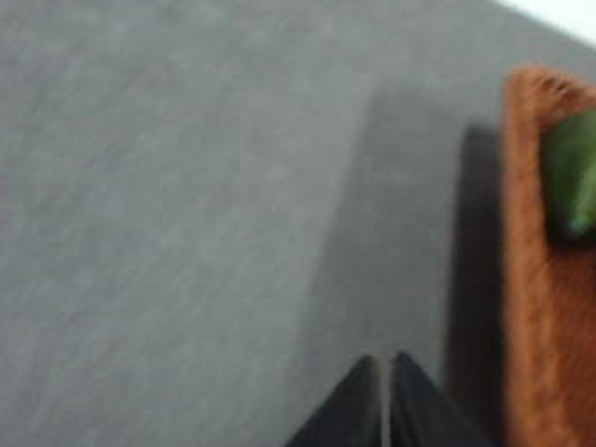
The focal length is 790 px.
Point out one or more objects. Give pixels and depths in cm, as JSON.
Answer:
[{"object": "desk", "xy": [76, 204], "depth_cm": 31.3}, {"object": "green fruit", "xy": [593, 172], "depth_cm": 36.4}, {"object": "wicker basket", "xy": [535, 291], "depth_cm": 26.6}]

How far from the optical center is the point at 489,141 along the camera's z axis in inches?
18.79

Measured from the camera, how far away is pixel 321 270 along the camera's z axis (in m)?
0.330

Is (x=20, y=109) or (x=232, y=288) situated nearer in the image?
(x=232, y=288)

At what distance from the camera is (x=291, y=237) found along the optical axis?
13.44 inches

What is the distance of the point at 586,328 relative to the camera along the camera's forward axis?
34.7cm

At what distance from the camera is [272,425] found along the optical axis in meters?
0.266

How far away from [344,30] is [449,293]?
24.9 cm

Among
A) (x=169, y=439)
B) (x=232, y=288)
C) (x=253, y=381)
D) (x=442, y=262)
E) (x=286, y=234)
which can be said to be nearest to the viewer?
(x=169, y=439)

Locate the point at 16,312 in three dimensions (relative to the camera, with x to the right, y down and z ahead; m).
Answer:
(-0.088, 0.028, 0.267)

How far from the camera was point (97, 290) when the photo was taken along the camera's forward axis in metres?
0.285

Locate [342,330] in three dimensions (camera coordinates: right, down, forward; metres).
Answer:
(0.017, 0.041, 0.308)

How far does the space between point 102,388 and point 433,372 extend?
12.3cm

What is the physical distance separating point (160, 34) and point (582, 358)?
0.274m

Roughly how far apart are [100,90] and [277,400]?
7.09 inches

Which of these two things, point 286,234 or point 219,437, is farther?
point 286,234

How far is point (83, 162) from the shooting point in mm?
334

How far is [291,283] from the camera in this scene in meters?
0.319
